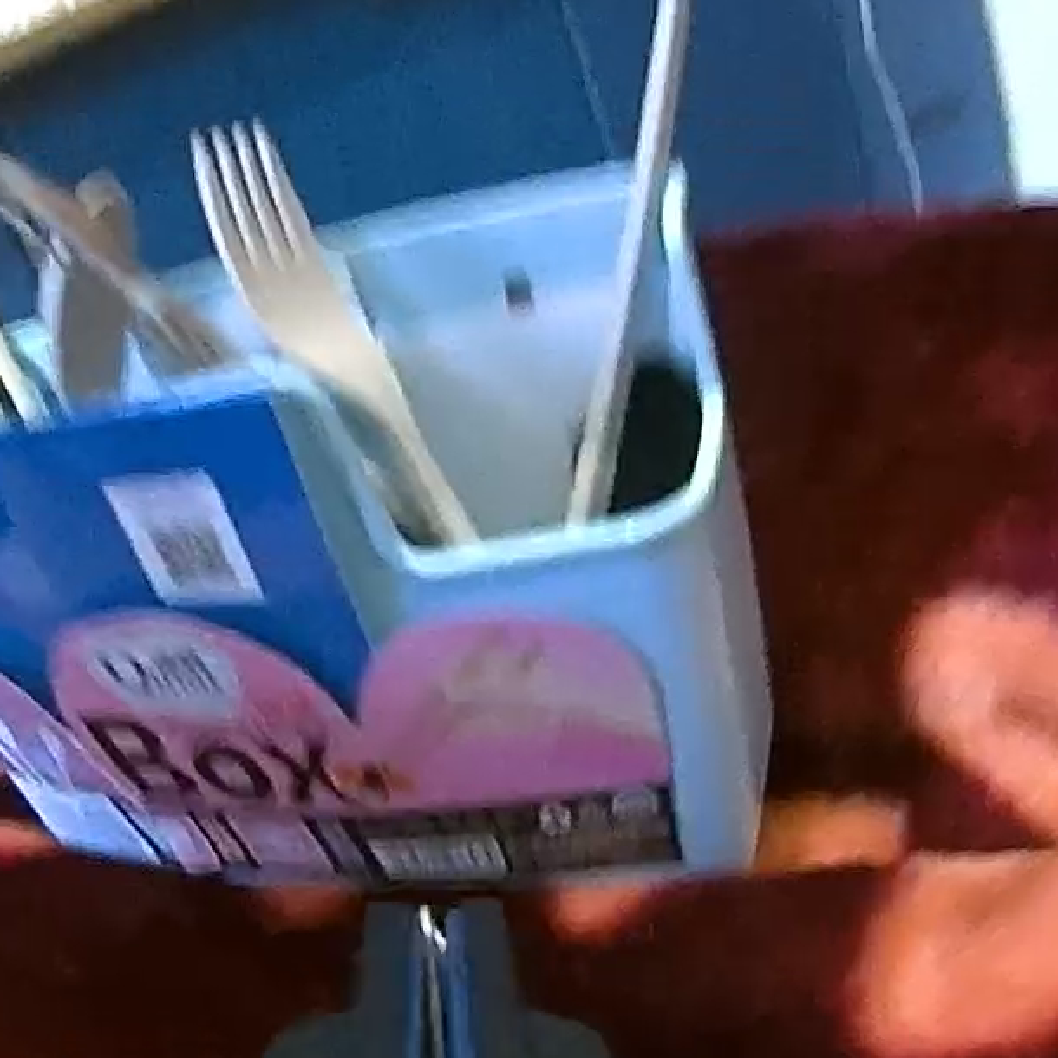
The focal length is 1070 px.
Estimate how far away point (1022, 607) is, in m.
0.21
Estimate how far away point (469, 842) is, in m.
0.20
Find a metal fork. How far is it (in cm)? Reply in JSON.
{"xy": [261, 229], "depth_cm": 18.1}
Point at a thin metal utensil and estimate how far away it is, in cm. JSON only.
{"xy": [597, 441], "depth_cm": 18.9}
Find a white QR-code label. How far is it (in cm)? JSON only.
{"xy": [174, 519], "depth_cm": 15.9}
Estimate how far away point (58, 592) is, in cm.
17.8
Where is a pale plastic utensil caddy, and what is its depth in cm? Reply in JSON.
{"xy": [483, 292], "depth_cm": 19.2}
